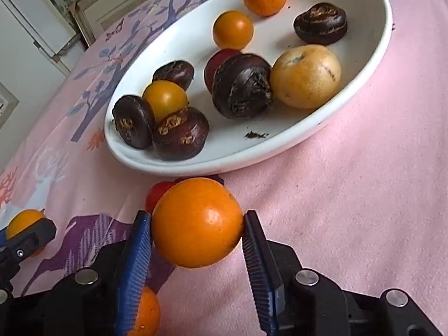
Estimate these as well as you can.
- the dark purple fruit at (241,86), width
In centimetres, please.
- About 3.5cm, judging by the image.
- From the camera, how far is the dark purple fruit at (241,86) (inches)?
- It's 7.1in away.
